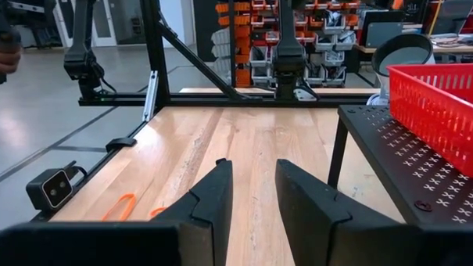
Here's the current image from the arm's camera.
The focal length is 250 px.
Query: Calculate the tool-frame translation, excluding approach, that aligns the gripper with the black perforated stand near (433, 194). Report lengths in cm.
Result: 13.5 centimeters right; 5.2 centimeters down
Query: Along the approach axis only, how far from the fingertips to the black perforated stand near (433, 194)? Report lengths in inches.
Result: 2.1 inches
